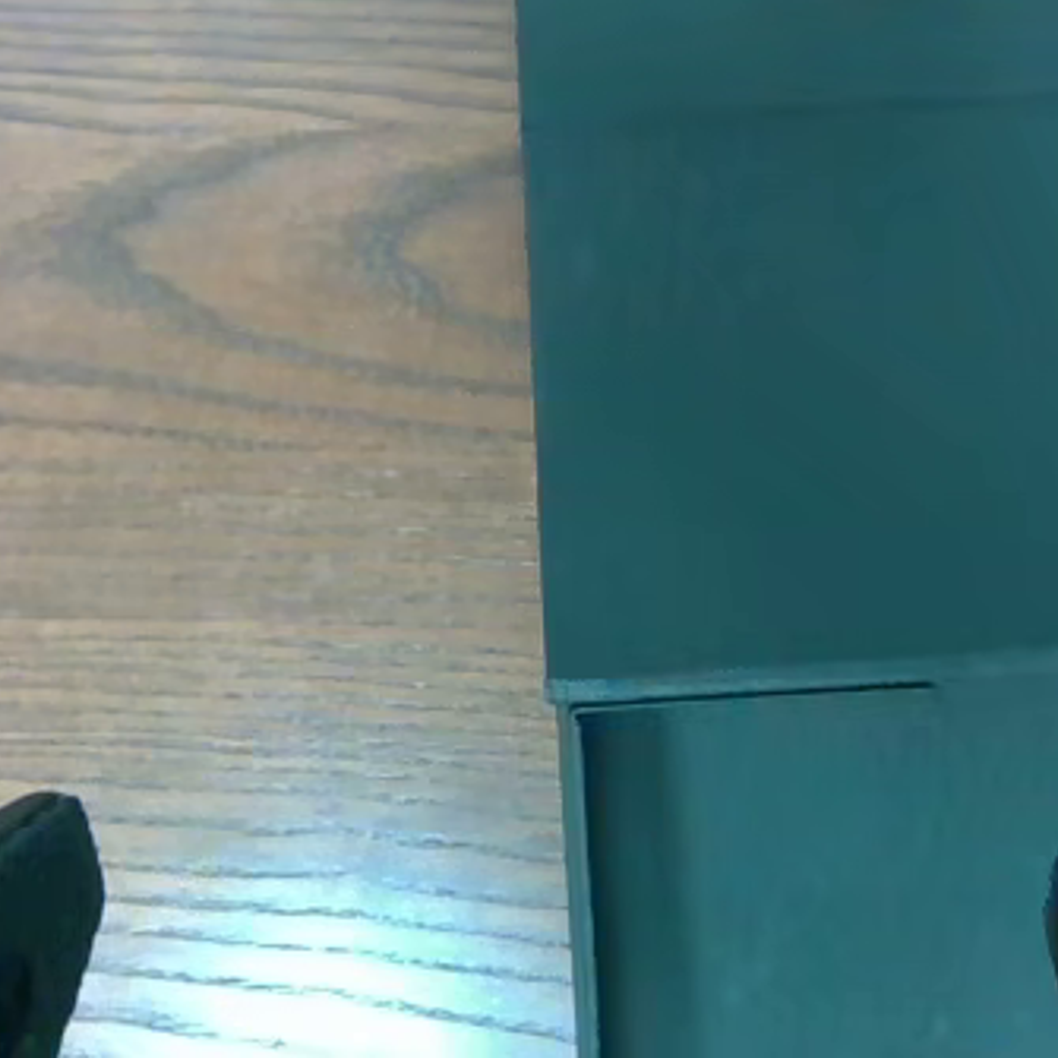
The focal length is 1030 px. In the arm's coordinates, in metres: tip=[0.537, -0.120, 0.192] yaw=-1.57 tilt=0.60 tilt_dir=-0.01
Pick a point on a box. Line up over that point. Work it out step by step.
Box: pixel (1009, 554)
Going straight down, the gripper lands at: (552, 734)
Error right in the image ≈ 0.098 m
Error up in the image ≈ 0.040 m
Image right, in the arm's axes = (cos(yaw), sin(yaw)) = (cos(-1.57), sin(-1.57)) = (0.001, -1.000)
Image up, in the arm's axes = (-sin(yaw), cos(yaw)) = (1.000, 0.001)
Move = error right * image right + error up * image up = 0.098 * (0.001, -1.000) + 0.040 * (1.000, 0.001) = (0.040, -0.098) m
Target = tip + move = (0.537, -0.120) + (0.040, -0.098) = (0.577, -0.218) m
Length of the move = sqrt(0.040^2 + (-0.098)^2) = 0.106 m
Lined up before moving (within 0.02 m)? 0.106 >= 0.02, so no
